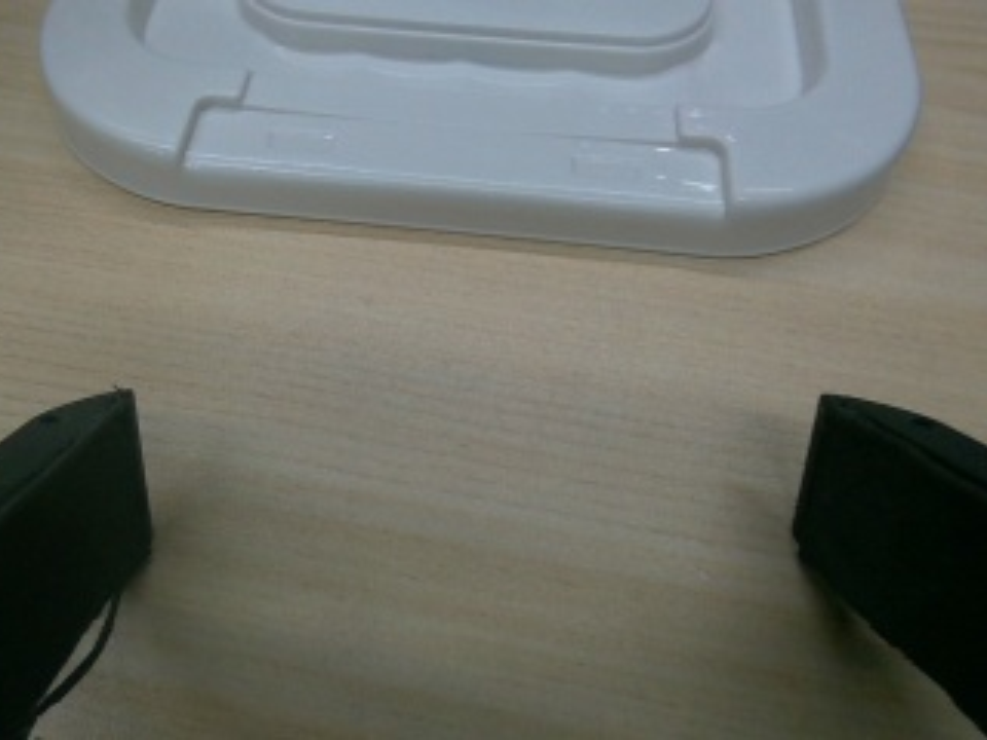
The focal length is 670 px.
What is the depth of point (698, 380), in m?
0.111
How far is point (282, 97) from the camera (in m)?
0.126
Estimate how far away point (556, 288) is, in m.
0.120
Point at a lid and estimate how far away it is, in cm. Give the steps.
Location: (482, 140)
Endpoints: (66, 127), (911, 127)
Size in the image = 911 - 66 = 845 px
True size ≈ 15.3 cm
Distance = focal length * true size / size in the image = 670 * 15.3 / 845 = 12.1 cm
